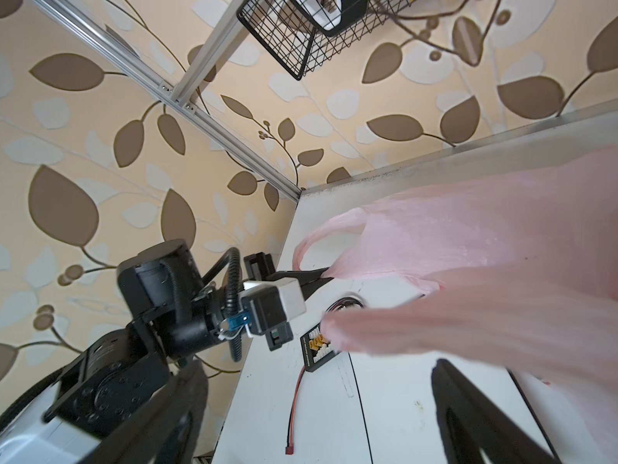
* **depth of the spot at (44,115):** 52.7 centimetres
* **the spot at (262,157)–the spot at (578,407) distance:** 78.1 centimetres
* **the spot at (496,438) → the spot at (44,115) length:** 77.6 centimetres
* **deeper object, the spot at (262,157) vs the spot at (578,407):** the spot at (262,157)
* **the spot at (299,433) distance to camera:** 48.7 centimetres
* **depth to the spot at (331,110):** 55.6 centimetres
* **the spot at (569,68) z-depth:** 34.9 centimetres
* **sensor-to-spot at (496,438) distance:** 6.1 centimetres
